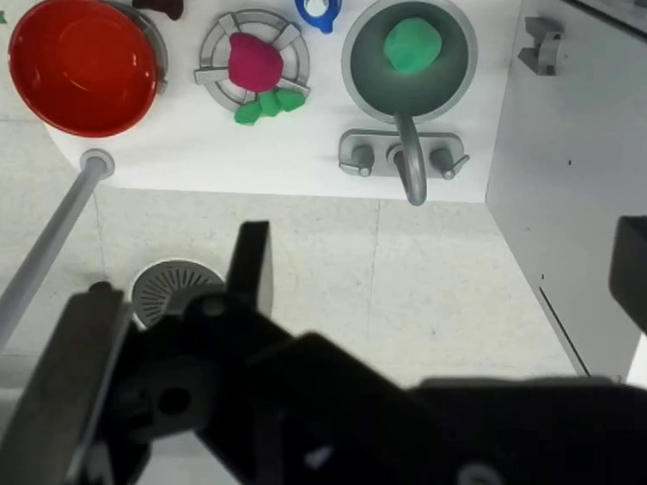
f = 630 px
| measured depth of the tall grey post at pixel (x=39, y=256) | 65.6 centimetres |
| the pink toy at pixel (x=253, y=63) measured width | 6.1 centimetres |
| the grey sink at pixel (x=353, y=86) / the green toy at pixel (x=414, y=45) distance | 8.8 centimetres |
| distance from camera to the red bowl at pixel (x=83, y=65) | 74.1 centimetres |
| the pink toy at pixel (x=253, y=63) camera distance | 69.9 centimetres |
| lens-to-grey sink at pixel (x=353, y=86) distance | 76.2 centimetres |
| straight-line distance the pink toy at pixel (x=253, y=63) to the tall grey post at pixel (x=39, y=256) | 30.4 centimetres |
